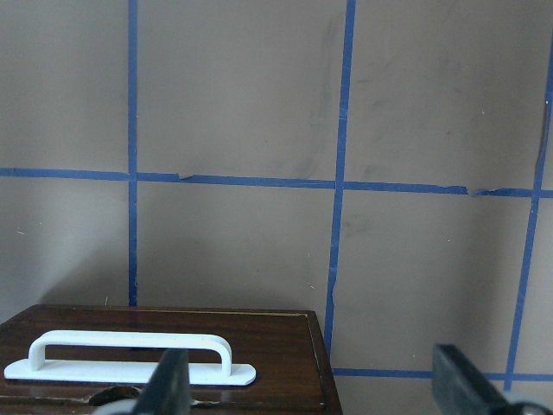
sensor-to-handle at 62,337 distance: 330 mm
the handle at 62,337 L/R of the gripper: left
